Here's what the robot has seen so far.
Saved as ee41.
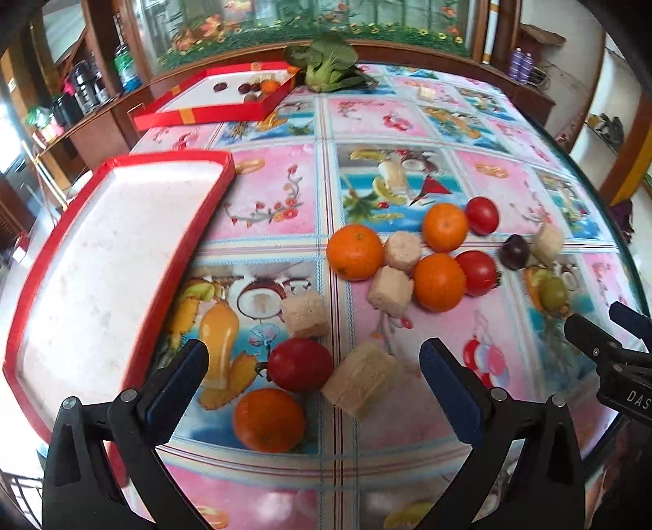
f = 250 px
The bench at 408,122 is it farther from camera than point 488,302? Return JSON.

{"result": true}

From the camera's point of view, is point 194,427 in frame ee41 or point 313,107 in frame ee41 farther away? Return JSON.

{"result": "point 313,107 in frame ee41"}

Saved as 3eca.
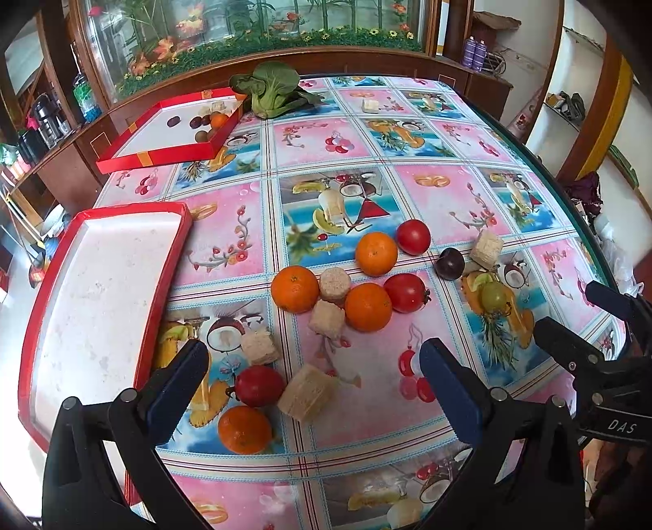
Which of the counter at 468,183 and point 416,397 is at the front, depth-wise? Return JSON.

{"result": "point 416,397"}

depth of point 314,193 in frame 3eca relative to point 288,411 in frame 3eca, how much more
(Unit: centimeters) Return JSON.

{"result_cm": 13.1}

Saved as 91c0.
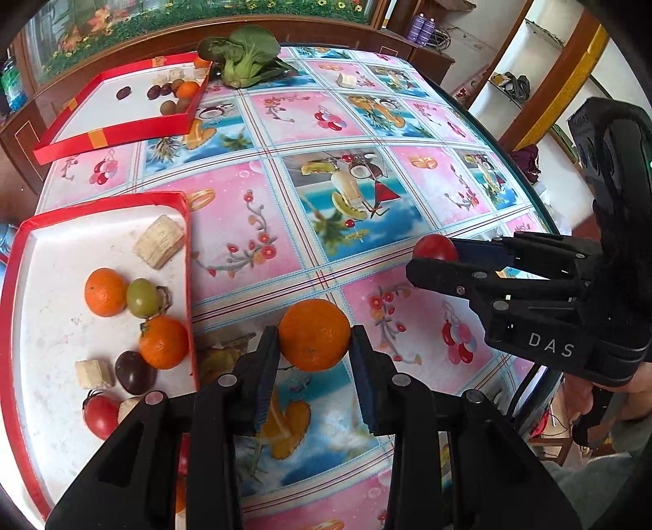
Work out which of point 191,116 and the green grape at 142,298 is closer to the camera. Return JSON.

{"result": "green grape at 142,298"}

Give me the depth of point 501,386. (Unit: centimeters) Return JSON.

{"result_cm": 17.7}

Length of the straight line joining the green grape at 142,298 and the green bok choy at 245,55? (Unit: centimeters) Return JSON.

{"result_cm": 34.5}

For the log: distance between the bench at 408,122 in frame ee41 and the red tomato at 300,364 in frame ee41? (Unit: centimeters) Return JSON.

{"result_cm": 32.1}

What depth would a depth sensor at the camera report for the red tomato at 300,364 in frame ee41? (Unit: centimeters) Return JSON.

{"result_cm": 11.5}

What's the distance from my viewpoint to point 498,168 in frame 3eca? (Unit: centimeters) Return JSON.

{"result_cm": 30.3}

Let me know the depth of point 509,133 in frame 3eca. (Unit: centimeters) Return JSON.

{"result_cm": 36.6}

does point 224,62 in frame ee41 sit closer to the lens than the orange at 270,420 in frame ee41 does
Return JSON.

{"result": false}

